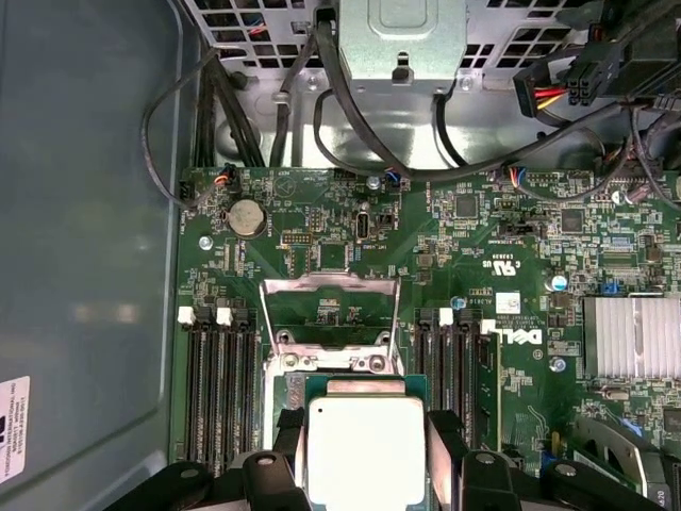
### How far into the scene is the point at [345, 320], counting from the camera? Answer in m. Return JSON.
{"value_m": 0.232}

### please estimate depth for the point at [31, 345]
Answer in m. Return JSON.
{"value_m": 0.135}

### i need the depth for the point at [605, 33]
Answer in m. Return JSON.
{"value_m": 0.156}

